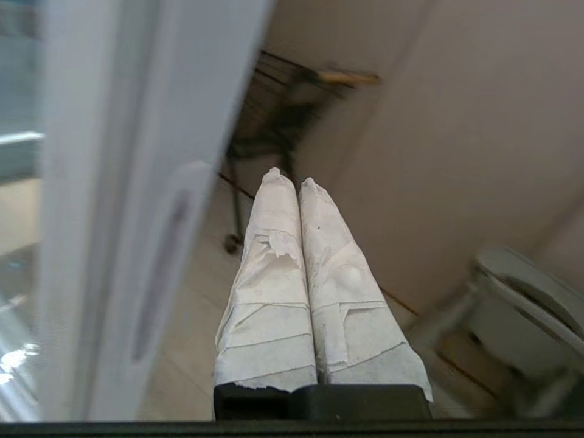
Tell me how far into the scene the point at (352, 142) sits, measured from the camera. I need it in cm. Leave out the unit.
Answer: 186.1
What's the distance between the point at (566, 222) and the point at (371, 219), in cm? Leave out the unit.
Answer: 75.6
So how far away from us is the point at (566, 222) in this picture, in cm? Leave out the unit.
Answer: 152.3
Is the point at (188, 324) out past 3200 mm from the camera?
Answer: No
